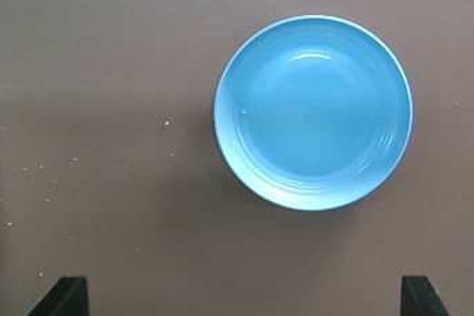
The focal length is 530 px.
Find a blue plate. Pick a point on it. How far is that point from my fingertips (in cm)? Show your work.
Where the fingertips would meet: pixel (247, 286), depth ≈ 16.4 cm
Blue plate: pixel (313, 101), depth ≈ 54.6 cm
Ahead = object depth − fingertip depth = 54.6 − 16.4 = 38.2 cm
Right of the fingertips ≈ 4.4 cm
Down from the fingertips ≈ -4.6 cm
Total distance = √(ahead² + right² + down²) = √(38.2² + 4.4² + (-4.6)²) = 38.7 cm
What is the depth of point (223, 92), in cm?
52.9
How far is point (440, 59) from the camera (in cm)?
55.3
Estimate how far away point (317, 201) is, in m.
0.543
